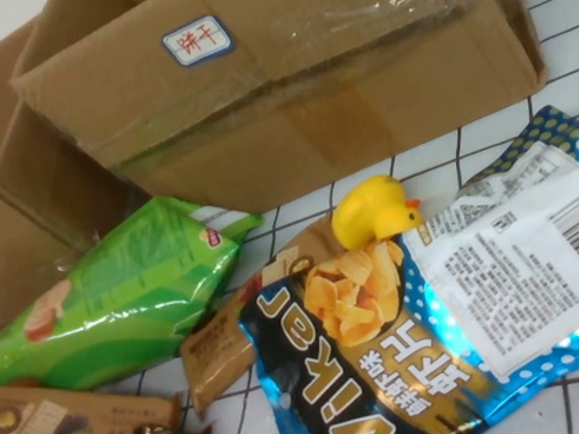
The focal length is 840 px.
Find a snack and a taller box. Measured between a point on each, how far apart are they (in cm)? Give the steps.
Snack: at (507, 279), depth ~ 38.5 cm
Taller box: at (306, 10), depth ~ 46.1 cm
Difference in the image plane ~ 16.5 cm
Depth difference = 46.1 - 38.5 = 7.6 cm
Straight-line distance = sqrt(difference in the image plane**2 + depth difference**2) = sqrt(16.5**2 + 7.6**2) = 18.2 cm
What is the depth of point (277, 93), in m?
0.513
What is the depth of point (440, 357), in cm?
39.5
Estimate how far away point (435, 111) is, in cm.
52.8
